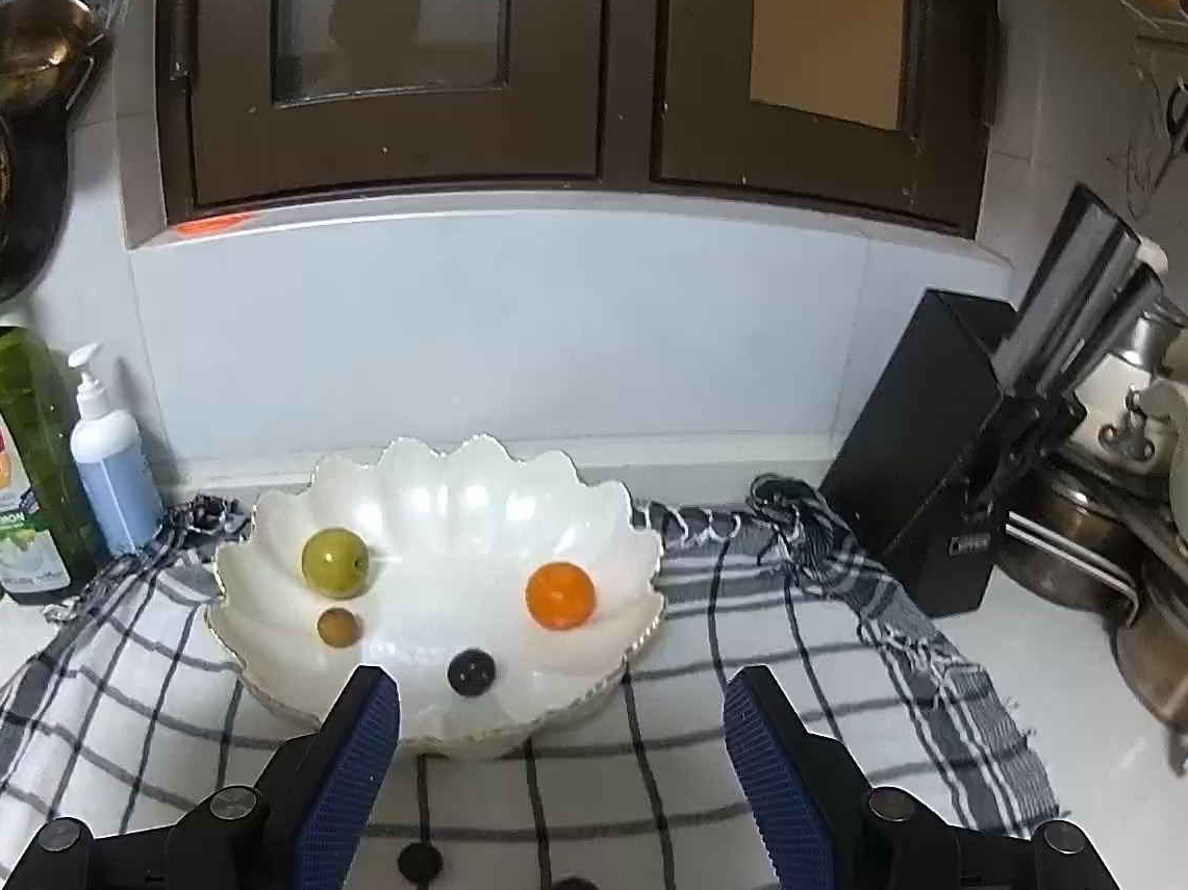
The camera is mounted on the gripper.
I'm wondering how far the white scalloped bowl located at (456, 532) is from the orange located at (560, 593).
12.1 cm.
How wide is the orange located at (560, 593) from the gripper's point of view?
4.5 cm.
Looking at this photo, is the white scalloped bowl located at (456, 532) or the orange located at (560, 593) farther from where the picture was taken?
The white scalloped bowl.
